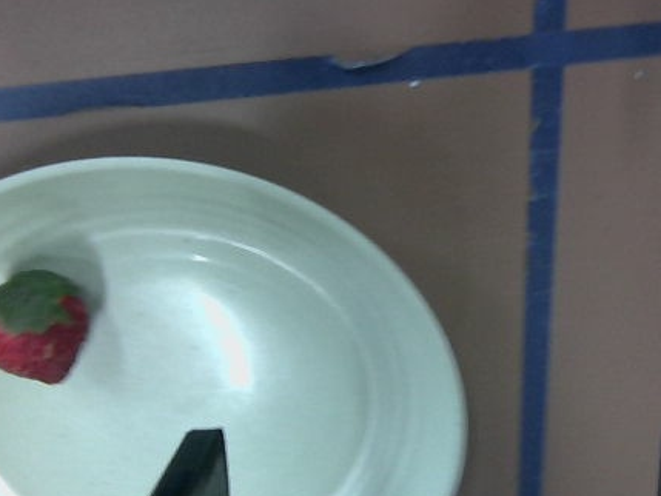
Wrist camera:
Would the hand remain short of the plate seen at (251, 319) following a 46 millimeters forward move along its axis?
yep
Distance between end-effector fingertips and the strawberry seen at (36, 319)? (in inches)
About 4.9 inches from the strawberry seen at (36, 319).
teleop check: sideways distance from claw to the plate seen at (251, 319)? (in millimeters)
For the plate seen at (251, 319): 58 millimeters left.
